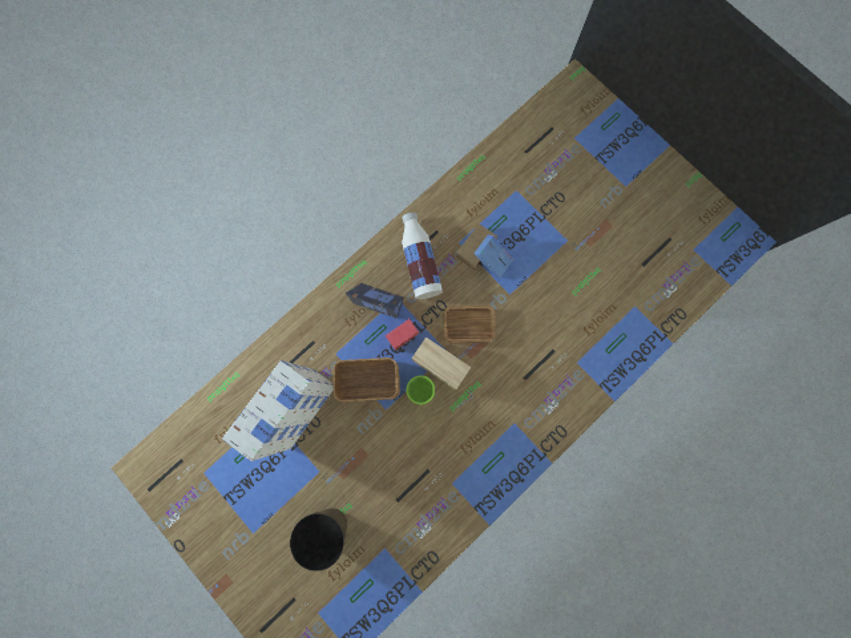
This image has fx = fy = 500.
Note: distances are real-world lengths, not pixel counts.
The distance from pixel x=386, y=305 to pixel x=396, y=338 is 8.1 cm.
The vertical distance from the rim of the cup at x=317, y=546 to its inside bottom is 11.5 cm.
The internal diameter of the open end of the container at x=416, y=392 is 4.7 cm.
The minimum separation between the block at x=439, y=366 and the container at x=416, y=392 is 1.1 cm.
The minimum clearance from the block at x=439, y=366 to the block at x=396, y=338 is 2.1 cm.
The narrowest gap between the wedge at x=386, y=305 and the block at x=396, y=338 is 1.9 cm.
